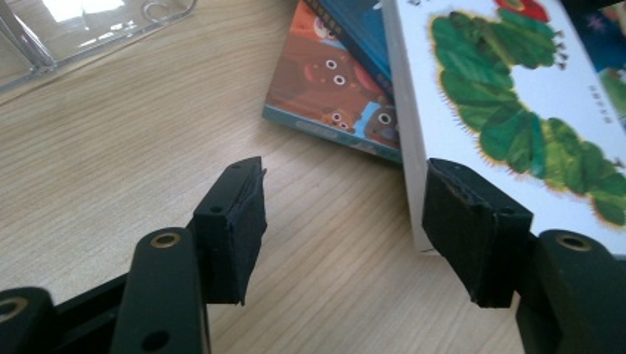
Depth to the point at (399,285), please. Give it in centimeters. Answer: around 15 centimeters
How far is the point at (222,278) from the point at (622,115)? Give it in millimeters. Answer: around 257 millimeters
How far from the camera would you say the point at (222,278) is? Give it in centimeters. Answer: around 7 centimeters
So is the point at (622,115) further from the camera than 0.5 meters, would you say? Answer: no
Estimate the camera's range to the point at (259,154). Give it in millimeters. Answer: around 155 millimeters
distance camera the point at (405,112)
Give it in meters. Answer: around 0.14 meters
